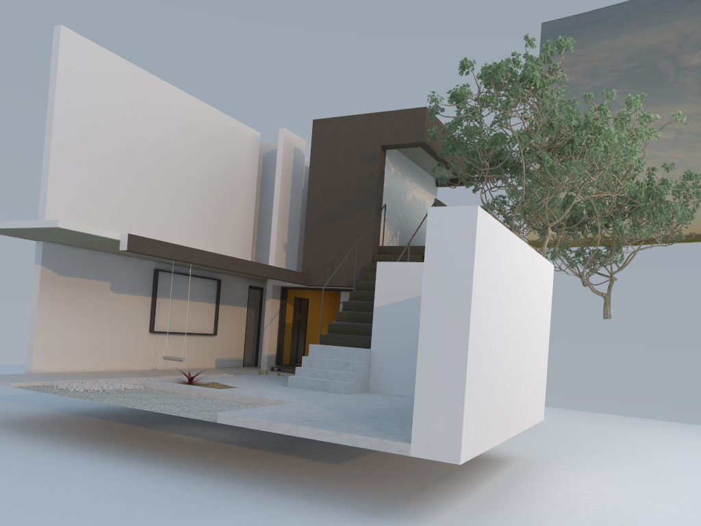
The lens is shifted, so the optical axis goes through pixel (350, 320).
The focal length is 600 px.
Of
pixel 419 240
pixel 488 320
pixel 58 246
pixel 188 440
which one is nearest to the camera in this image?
pixel 488 320

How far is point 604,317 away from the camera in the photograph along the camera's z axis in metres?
16.8

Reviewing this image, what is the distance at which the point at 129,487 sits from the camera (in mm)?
6234

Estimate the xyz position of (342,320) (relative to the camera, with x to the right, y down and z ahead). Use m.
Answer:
(-0.15, 0.01, 11.46)

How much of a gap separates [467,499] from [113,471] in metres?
3.99

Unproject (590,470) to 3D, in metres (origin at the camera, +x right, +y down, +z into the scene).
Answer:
(3.50, 2.20, 8.81)

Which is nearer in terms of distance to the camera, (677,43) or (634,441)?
(634,441)

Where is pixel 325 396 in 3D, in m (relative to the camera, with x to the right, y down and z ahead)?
(-0.38, 1.16, 9.13)

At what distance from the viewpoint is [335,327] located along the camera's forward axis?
11.2 metres

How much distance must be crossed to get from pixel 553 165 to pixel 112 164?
25.8 feet

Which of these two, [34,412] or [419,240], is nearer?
[34,412]

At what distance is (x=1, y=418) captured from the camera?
31.1 feet

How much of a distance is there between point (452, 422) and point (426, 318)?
984 mm

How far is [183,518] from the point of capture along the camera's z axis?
5.38 m

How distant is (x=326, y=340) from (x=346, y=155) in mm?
4603

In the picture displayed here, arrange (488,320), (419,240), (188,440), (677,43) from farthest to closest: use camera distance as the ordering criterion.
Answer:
(677,43) > (419,240) > (188,440) > (488,320)

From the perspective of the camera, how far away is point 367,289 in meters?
12.1

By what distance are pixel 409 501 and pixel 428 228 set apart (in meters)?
2.92

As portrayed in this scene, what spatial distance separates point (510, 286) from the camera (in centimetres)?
678

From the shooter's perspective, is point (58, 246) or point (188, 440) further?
point (58, 246)

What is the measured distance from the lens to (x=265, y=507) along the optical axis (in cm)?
590

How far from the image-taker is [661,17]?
68.9ft

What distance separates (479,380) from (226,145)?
10.1 m
